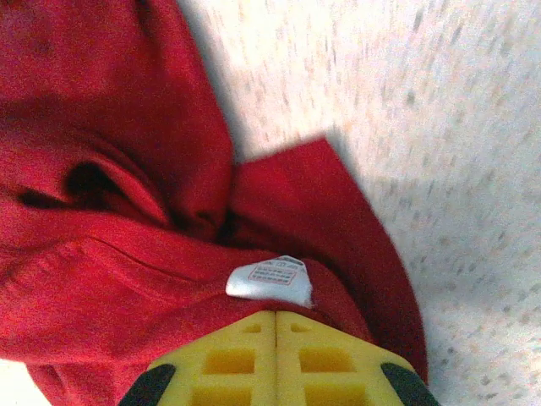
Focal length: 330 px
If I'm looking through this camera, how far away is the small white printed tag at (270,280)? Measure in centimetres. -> 10.7 centimetres
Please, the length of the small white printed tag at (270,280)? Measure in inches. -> 1.1 inches
